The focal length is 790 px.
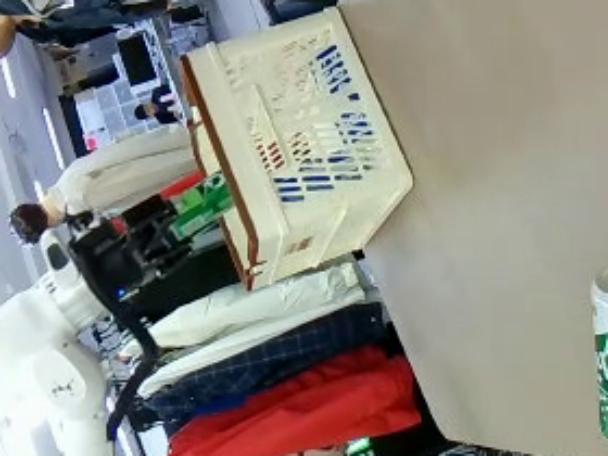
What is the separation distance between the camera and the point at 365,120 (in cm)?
92.0

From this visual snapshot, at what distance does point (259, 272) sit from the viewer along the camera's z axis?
1022 millimetres

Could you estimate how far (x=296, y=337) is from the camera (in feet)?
7.444

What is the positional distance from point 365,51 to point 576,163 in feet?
1.410

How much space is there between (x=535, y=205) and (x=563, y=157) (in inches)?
3.34

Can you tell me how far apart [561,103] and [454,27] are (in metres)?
0.163

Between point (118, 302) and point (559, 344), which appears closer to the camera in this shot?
point (559, 344)

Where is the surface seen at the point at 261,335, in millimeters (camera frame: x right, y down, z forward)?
(-124, 306, 2214)

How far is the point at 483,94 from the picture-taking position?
65.5 centimetres

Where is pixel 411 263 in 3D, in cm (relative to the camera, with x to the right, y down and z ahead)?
(14.5, 4.8, 104.8)

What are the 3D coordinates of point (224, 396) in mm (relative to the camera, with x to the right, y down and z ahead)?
(-239, 492, 2255)

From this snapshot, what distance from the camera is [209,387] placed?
224.2cm

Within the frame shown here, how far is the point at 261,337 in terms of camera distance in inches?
87.14

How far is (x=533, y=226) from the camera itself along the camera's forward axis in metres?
0.648

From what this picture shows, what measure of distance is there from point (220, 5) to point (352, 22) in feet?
17.293

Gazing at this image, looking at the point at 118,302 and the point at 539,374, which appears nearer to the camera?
the point at 539,374

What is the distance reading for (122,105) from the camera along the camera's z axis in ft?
18.796

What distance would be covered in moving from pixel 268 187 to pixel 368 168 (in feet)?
0.395

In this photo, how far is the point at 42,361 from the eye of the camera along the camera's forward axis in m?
0.905

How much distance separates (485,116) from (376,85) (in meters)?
0.269
